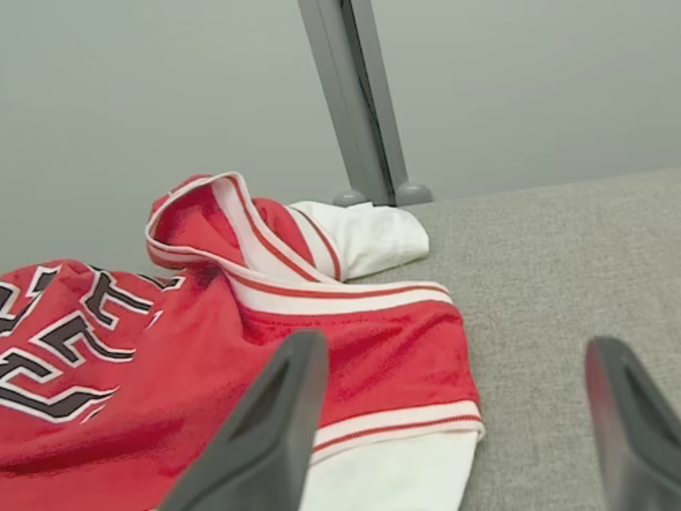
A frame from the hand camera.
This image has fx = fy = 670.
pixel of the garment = <10, 407>
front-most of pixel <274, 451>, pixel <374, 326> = pixel <274, 451>
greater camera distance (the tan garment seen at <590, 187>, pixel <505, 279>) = tan garment not found
